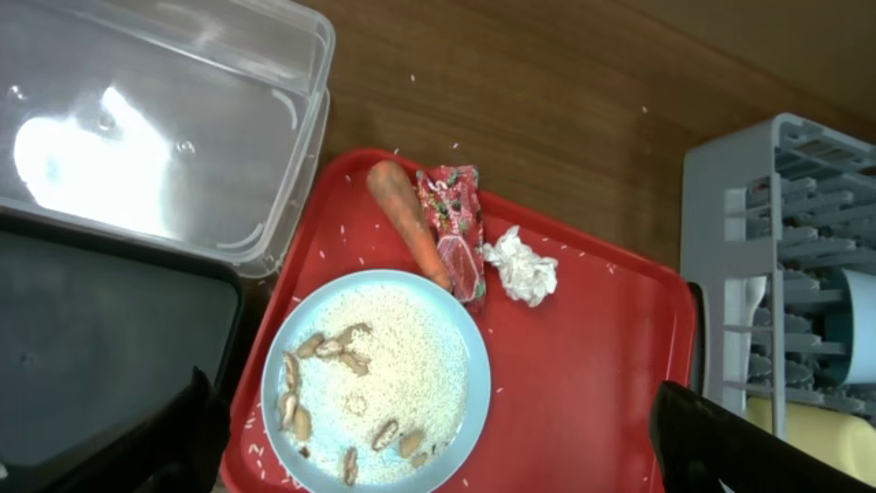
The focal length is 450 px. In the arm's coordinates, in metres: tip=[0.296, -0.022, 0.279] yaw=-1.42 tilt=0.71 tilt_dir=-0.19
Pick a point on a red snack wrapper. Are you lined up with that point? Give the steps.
Red snack wrapper: pixel (445, 184)
Going straight down, the gripper lands at: (340, 358)
Gap right in the image ~ 0.084 m
Gap up in the image ~ 0.152 m
Image right, in the arm's axes = (cos(yaw), sin(yaw)) = (cos(-1.42), sin(-1.42)) = (0.150, -0.989)
Image up, in the arm's axes = (-sin(yaw), cos(yaw)) = (0.989, 0.150)
Move = gap right * image right + gap up * image up = 0.084 * (0.150, -0.989) + 0.152 * (0.989, 0.150) = (0.163, -0.060) m
New position = tip + move = (0.296, -0.022) + (0.163, -0.060) = (0.459, -0.082) m
Length of the move = sqrt(0.163**2 + (-0.060)**2) = 0.174 m
Lined up (within 0.02 m)? 0.174 >= 0.02, so no
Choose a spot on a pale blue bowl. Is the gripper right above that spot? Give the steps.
Pale blue bowl: pixel (303, 473)
Going straight down, the gripper lands at: (340, 358)
Gap right in the image ~ -0.023 m
Gap up in the image ~ -0.085 m
Image right, in the arm's axes = (cos(yaw), sin(yaw)) = (cos(-1.42), sin(-1.42)) = (0.150, -0.989)
Image up, in the arm's axes = (-sin(yaw), cos(yaw)) = (0.989, 0.150)
Move = gap right * image right + gap up * image up = -0.023 * (0.150, -0.989) + (-0.085) * (0.989, 0.150) = (-0.088, 0.010) m
New position = tip + move = (0.296, -0.022) + (-0.088, 0.010) = (0.208, -0.012) m
Length of the move = sqrt((-0.088)**2 + 0.010**2) = 0.089 m
Lined up (within 0.02 m)? 0.089 >= 0.02, so no
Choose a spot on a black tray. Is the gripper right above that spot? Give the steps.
Black tray: pixel (119, 308)
Going straight down, the gripper lands at: (340, 358)
Gap right in the image ~ -0.161 m
Gap up in the image ~ 0.036 m
Image right, in the arm's axes = (cos(yaw), sin(yaw)) = (cos(-1.42), sin(-1.42)) = (0.150, -0.989)
Image up, in the arm's axes = (-sin(yaw), cos(yaw)) = (0.989, 0.150)
Move = gap right * image right + gap up * image up = -0.161 * (0.150, -0.989) + 0.036 * (0.989, 0.150) = (0.011, 0.165) m
New position = tip + move = (0.296, -0.022) + (0.011, 0.165) = (0.307, 0.143) m
Length of the move = sqrt(0.011**2 + 0.165**2) = 0.165 m
Lined up (within 0.02 m)? 0.165 >= 0.02, so no
